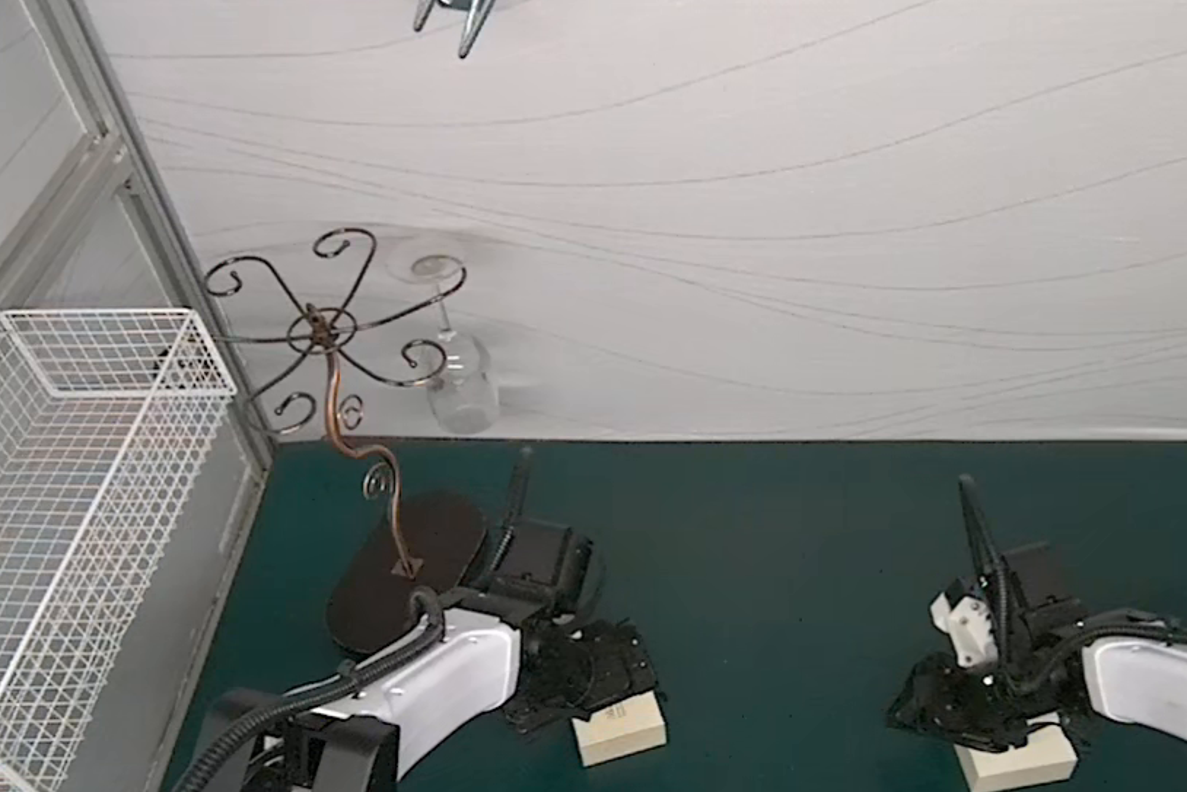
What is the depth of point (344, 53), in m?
0.922
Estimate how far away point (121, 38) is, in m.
0.904
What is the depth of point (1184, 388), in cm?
121.0
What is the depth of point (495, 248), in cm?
106.3
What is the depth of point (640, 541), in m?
0.698
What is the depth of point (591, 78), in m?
0.924
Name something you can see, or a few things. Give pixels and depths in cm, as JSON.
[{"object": "clear glass cup", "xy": [465, 396], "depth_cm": 101.5}, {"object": "black metal jewelry stand", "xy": [325, 328], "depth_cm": 88.4}]
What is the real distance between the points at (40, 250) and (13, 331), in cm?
8.1
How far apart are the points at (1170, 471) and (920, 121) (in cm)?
53.0
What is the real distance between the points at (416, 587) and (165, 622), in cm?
23.9
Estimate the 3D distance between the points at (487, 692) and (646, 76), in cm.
57.1
